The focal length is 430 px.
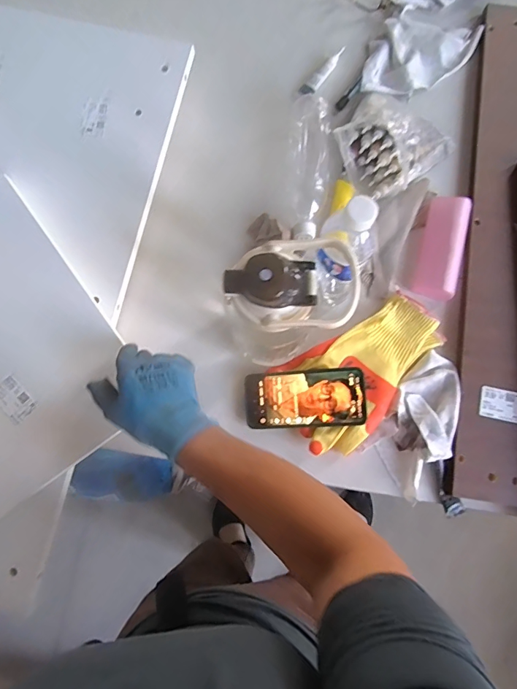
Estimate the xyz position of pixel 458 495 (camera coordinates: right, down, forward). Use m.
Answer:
(0.267, 0.203, 0.579)

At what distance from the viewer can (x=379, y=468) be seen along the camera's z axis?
600 millimetres

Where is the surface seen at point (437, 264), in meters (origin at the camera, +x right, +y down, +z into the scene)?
(0.261, -0.116, 0.630)

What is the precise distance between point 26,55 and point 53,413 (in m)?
0.543

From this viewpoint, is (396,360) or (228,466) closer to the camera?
(228,466)

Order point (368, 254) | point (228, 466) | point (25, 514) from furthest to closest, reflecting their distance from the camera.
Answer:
point (25, 514), point (368, 254), point (228, 466)

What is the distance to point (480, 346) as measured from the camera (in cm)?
60.2

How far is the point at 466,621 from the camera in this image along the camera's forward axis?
1.316 meters

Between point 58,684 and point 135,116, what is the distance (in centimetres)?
69.1

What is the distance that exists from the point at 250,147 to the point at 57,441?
1.750 ft

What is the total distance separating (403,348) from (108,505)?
3.446ft

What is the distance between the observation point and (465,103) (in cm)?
70.5

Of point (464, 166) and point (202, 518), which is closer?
point (464, 166)

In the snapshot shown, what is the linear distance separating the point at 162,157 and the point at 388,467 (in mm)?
565

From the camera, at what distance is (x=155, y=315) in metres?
0.657

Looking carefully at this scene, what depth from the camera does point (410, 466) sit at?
59.2 cm

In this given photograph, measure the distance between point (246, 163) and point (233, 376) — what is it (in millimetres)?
355

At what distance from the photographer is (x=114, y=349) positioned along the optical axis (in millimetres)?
570

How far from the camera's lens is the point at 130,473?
1191 millimetres

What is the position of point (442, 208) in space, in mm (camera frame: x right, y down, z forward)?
(279, -206, 654)

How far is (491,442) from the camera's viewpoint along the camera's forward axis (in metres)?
0.585

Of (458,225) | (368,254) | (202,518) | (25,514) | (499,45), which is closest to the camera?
(368,254)

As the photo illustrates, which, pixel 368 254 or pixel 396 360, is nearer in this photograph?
pixel 368 254
